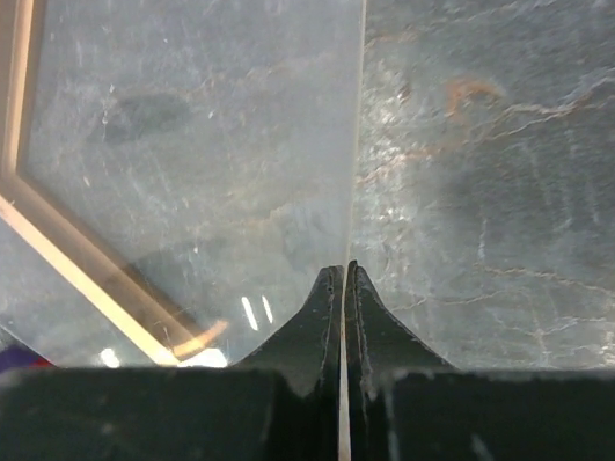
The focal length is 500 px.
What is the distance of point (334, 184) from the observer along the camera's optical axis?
0.199 m

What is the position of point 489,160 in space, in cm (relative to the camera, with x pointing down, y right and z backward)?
(-2.3, 6.1, -16.3)

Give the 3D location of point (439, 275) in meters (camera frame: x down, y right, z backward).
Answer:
(0.017, 0.050, -0.187)

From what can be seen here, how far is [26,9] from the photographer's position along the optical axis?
0.249 metres

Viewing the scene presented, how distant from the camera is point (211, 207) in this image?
23.9 centimetres

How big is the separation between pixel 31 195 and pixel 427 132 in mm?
239

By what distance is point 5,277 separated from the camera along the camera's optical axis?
0.370m

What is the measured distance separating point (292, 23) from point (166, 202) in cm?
11.3

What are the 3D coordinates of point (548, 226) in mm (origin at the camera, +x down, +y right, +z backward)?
(-1, 80, -160)

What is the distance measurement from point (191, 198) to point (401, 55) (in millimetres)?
124

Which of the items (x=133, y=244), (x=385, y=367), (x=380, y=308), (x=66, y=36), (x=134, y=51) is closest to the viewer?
(x=385, y=367)

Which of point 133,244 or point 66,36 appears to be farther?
point 133,244

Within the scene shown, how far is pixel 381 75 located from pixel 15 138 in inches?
8.78

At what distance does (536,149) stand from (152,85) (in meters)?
0.169

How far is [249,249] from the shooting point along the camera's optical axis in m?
0.235

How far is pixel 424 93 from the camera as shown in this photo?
0.167 metres

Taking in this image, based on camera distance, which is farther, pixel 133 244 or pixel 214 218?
pixel 133 244

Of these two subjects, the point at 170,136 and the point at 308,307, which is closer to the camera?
the point at 308,307

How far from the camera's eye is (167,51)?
0.726 ft

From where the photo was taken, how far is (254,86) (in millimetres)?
203

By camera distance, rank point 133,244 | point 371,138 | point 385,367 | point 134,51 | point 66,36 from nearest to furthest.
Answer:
point 385,367
point 371,138
point 134,51
point 66,36
point 133,244

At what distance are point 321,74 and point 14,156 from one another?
207 mm

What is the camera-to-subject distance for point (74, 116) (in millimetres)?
269
